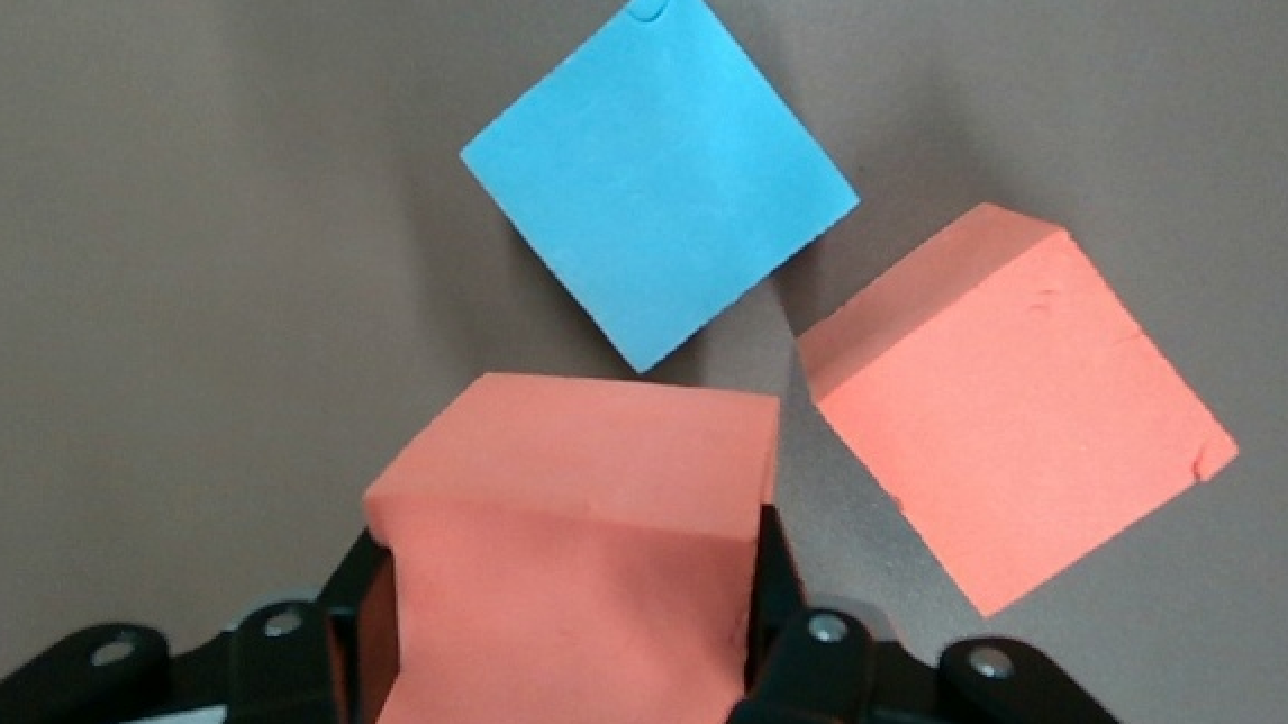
Question: Give the depth of the orange block @ (990, 378) relative to the camera. I need it in inches. Just the number.
Answer: 6.9

Question: open gripper how much for the light blue block @ (655, 167)? I need it in inches. Just the number.
Answer: 2.3

Question: If I'm looking through this camera, how far away is the light blue block @ (655, 167)? I need it in inches. Just the number.
Answer: 7.0

